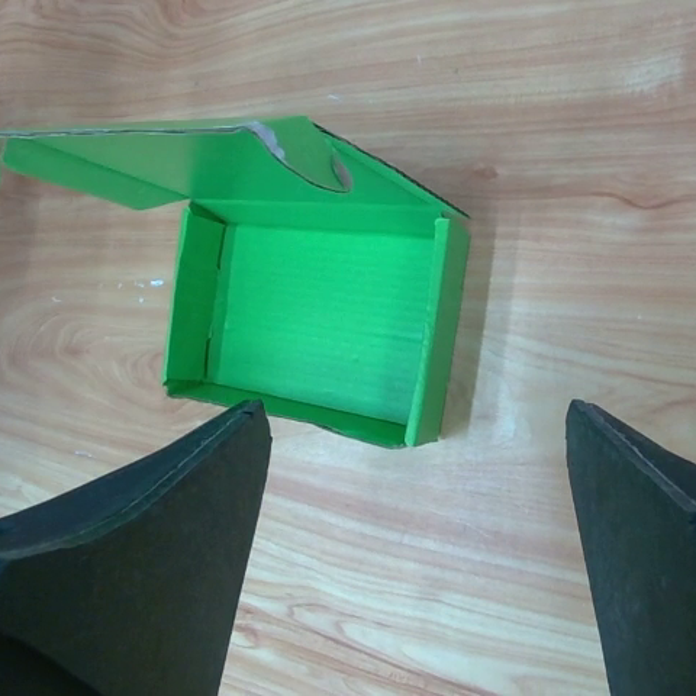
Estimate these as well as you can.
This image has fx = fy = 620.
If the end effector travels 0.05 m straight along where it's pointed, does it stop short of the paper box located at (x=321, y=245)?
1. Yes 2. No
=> 1
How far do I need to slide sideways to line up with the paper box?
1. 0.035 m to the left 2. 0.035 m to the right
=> 1
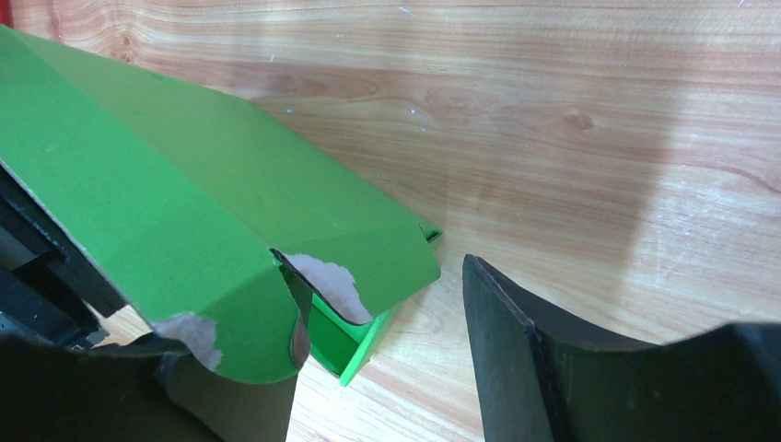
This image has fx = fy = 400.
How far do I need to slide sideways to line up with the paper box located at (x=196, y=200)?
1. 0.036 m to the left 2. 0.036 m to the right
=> 1
